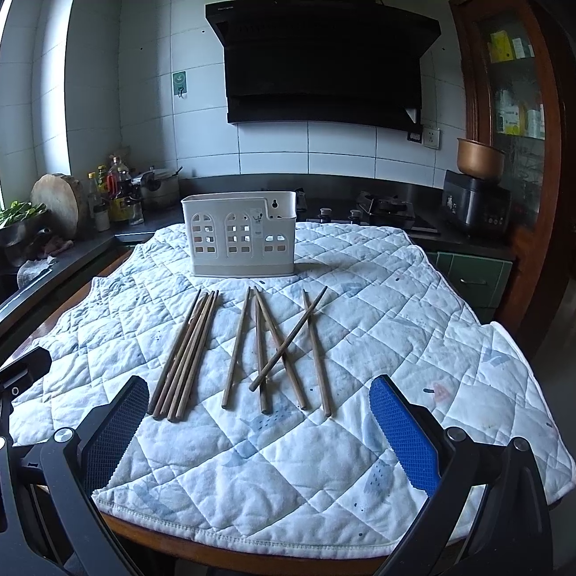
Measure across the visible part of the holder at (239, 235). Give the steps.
Real span ~ 19.0 cm
Edge pixels: (186, 237), (295, 233)
Span in the image = sqrt((295 - 186)**2 + (237 - 233)**2) = 109 px
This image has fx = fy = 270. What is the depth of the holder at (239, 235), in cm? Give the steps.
Distance = focal length * real span / span in the image = 270 * 19.0 / 109 = 47.1 cm
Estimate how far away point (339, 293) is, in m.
0.434
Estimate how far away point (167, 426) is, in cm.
23.4
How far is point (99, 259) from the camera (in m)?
0.828
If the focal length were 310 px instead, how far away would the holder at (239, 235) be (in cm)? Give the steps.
Distance = focal length * real span / span in the image = 310 * 19.0 / 109 = 54.0 cm
